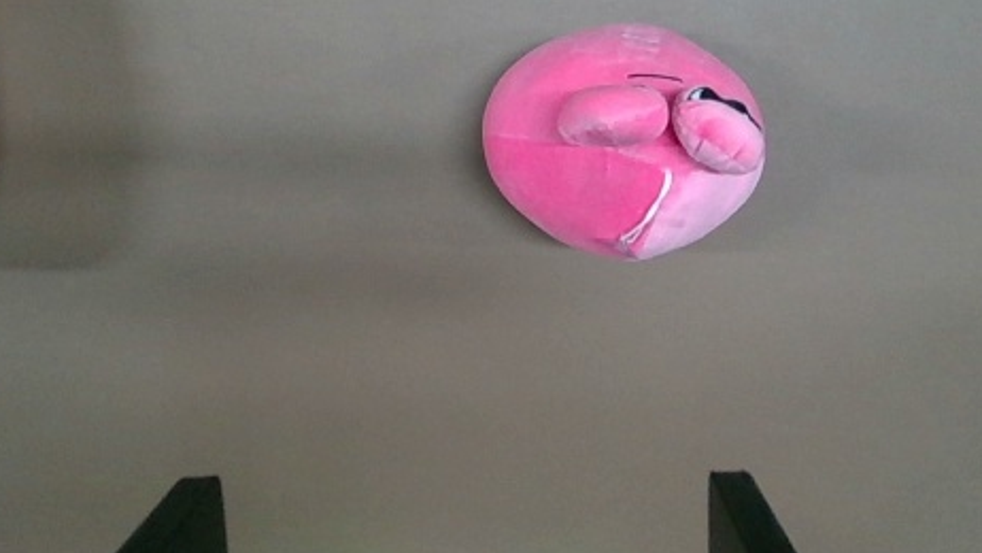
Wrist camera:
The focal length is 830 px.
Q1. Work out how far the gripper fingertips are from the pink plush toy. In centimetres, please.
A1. Approximately 30.0 centimetres.

